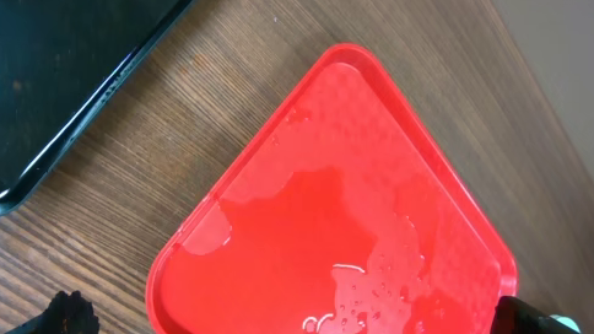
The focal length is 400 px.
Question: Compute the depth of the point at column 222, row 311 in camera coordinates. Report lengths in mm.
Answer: About 303 millimetres

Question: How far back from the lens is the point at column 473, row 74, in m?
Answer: About 0.490 metres

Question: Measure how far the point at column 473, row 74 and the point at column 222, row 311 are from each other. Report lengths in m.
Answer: About 0.399 metres

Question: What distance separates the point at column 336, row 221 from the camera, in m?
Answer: About 0.367 metres

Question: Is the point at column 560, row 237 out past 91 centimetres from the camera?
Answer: Nope

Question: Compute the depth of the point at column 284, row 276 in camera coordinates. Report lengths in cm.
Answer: About 33.4 centimetres

